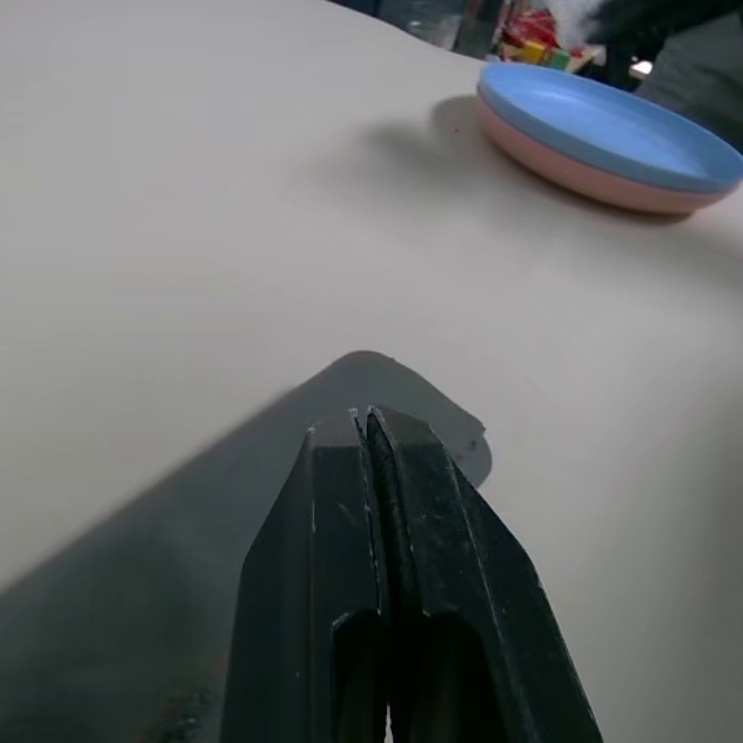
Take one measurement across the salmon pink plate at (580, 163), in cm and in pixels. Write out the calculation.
True size ≈ 14.1 cm
Edge pixels: (484, 130), (705, 207)
Size in pixels = √((705 - 484)² + (207 - 130)²) = 234 px
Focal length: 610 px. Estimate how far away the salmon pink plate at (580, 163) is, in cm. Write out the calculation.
Depth = focal length · true size / size in pixels = 610 · 14.1 / 234 = 36.8 cm
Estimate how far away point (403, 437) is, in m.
0.077
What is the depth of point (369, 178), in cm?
34.2
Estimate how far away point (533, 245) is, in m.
0.324
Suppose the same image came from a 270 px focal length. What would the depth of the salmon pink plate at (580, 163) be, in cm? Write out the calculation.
Depth = focal length · true size / size in pixels = 270 · 14.1 / 234 = 16.3 cm
